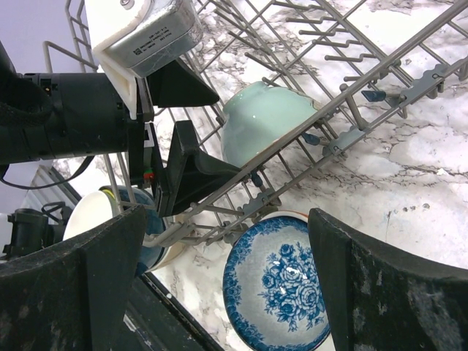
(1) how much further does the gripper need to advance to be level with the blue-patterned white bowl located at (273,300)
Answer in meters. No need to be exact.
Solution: approx. 0.01 m
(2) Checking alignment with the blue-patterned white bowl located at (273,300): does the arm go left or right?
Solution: right
